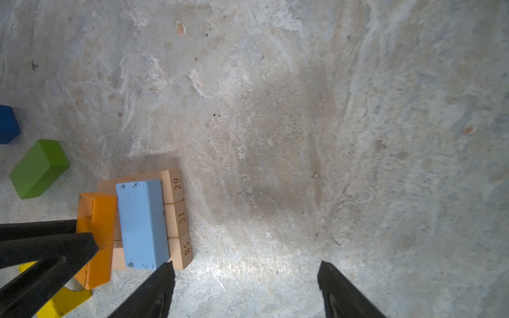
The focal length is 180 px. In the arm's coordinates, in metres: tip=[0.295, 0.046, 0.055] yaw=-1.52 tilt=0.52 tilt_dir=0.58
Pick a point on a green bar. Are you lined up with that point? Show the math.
Green bar: pixel (43, 163)
Going straight down, the gripper lands at: (259, 239)
Error right in the picture ≈ -0.206 m
Error up in the picture ≈ 0.056 m
Picture right, in the arm's axes = (cos(yaw), sin(yaw)) = (cos(-1.52), sin(-1.52)) = (0.051, -0.999)
Picture up, in the arm's axes = (-sin(yaw), cos(yaw)) = (0.999, 0.051)
Move = error right × picture right + error up × picture up = -0.206 × (0.051, -0.999) + 0.056 × (0.999, 0.051) = (0.045, 0.209) m
New position = tip + move = (0.295, 0.046) + (0.045, 0.209) = (0.340, 0.255) m
Distance to move = √(0.045² + 0.209²) = 0.214 m
Lined up (within 0.02 m)? 0.214 ≥ 0.02, so no
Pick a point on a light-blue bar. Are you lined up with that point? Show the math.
Light-blue bar: pixel (140, 194)
Going straight down, the gripper lands at: (259, 239)
Error right in the picture ≈ -0.079 m
Error up in the picture ≈ 0.033 m
Picture right, in the arm's axes = (cos(yaw), sin(yaw)) = (cos(-1.52), sin(-1.52)) = (0.051, -0.999)
Picture up, in the arm's axes = (-sin(yaw), cos(yaw)) = (0.999, 0.051)
Move = error right × picture right + error up × picture up = -0.079 × (0.051, -0.999) + 0.033 × (0.999, 0.051) = (0.029, 0.081) m
New position = tip + move = (0.295, 0.046) + (0.029, 0.081) = (0.324, 0.127) m
Distance to move = √(0.029² + 0.081²) = 0.086 m
Lined up (within 0.02 m)? 0.086 ≥ 0.02, so no
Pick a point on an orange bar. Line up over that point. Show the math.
Orange bar: pixel (98, 204)
Going straight down, the gripper lands at: (259, 239)
Error right in the picture ≈ -0.111 m
Error up in the picture ≈ 0.027 m
Picture right, in the arm's axes = (cos(yaw), sin(yaw)) = (cos(-1.52), sin(-1.52)) = (0.051, -0.999)
Picture up, in the arm's axes = (-sin(yaw), cos(yaw)) = (0.999, 0.051)
Move = error right × picture right + error up × picture up = -0.111 × (0.051, -0.999) + 0.027 × (0.999, 0.051) = (0.021, 0.112) m
New position = tip + move = (0.295, 0.046) + (0.021, 0.112) = (0.316, 0.158) m
Distance to move = √(0.021² + 0.112²) = 0.114 m
Lined up to begin with (within 0.02 m)? 0.114 ≥ 0.02, so no
